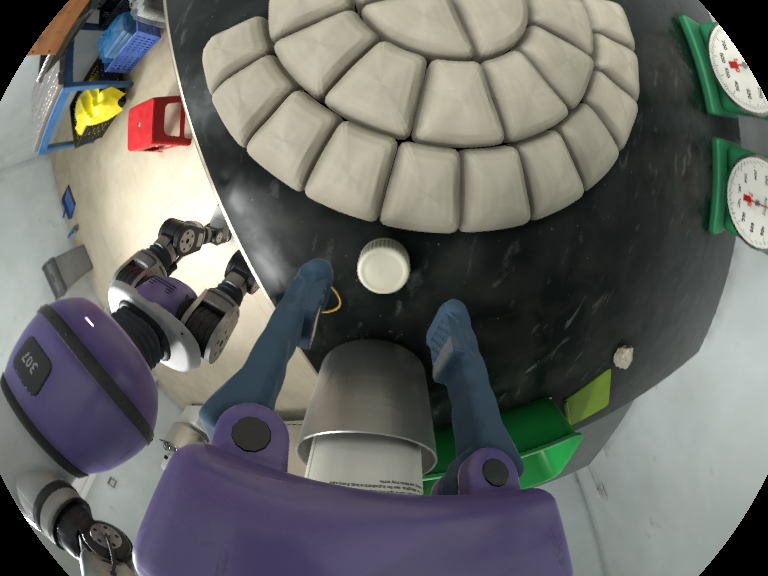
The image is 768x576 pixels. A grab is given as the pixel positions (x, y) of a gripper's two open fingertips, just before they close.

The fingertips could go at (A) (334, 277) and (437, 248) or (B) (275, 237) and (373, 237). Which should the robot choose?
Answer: A

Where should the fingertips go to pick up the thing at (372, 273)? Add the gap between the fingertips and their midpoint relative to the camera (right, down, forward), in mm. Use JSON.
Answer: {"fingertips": [[344, 259], [422, 266]], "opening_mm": 56, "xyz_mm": [0, -18, 184]}

